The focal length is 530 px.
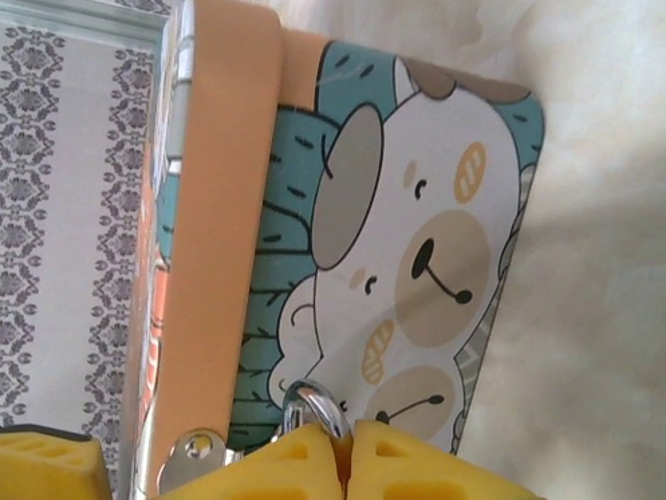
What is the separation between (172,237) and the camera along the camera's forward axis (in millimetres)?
85

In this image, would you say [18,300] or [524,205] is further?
[18,300]

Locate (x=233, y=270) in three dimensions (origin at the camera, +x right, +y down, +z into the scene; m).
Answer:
(-0.017, 0.003, 0.089)

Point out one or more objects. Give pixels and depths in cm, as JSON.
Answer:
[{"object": "silver hasp plate", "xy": [192, 452], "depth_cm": 9.7}]

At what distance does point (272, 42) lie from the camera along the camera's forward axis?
0.271 ft

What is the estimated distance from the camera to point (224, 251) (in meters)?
0.088

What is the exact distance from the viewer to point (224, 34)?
0.080 metres

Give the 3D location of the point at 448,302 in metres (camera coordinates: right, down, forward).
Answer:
(0.024, 0.011, 0.111)

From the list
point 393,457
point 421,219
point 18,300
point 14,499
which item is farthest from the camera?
point 18,300

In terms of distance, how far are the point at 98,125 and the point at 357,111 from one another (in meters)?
0.716

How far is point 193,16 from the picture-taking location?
0.079 meters

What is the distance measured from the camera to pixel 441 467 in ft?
0.242

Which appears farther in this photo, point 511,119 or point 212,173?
point 511,119

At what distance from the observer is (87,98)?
0.713m

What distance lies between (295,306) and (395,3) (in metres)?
0.125

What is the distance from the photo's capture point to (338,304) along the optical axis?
0.329 ft

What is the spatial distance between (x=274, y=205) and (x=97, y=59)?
75.4 cm

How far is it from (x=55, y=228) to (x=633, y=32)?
2.331 ft
